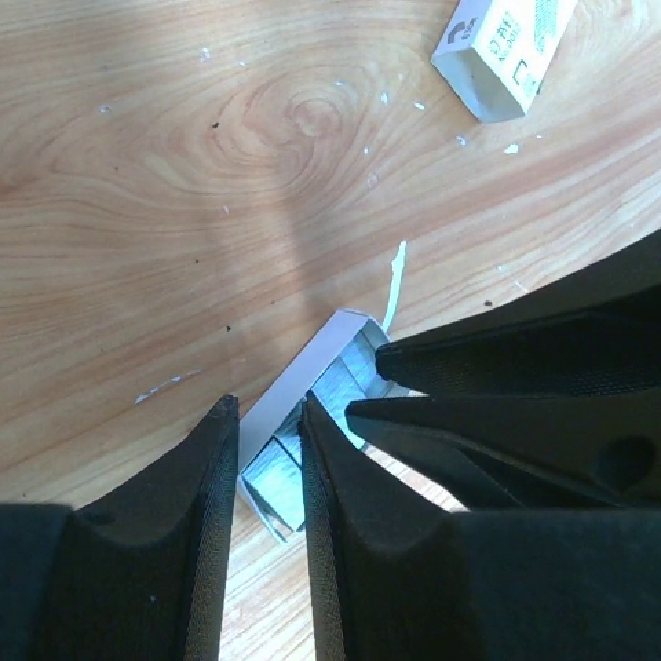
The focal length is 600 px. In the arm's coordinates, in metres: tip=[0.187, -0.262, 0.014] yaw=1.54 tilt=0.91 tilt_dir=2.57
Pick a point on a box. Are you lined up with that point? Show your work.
Box: pixel (504, 33)
Going straight down, the gripper lands at: (263, 409)
Offset right in the image ≈ 0.070 m
Offset up in the image ≈ 0.102 m
Image right, in the arm's axes = (cos(yaw), sin(yaw)) = (cos(1.54), sin(1.54)) = (0.031, 1.000)
Image up, in the arm's axes = (-sin(yaw), cos(yaw)) = (-1.000, 0.031)
Move = offset right · image right + offset up · image up = 0.070 · (0.031, 1.000) + 0.102 · (-1.000, 0.031) = (-0.100, 0.073) m
Goal = tip + move = (0.187, -0.262) + (-0.100, 0.073) = (0.087, -0.189) m
Distance to move = √((-0.100)² + 0.073²) = 0.124 m
Lined up (within 0.02 m)? 0.124 ≥ 0.02, so no
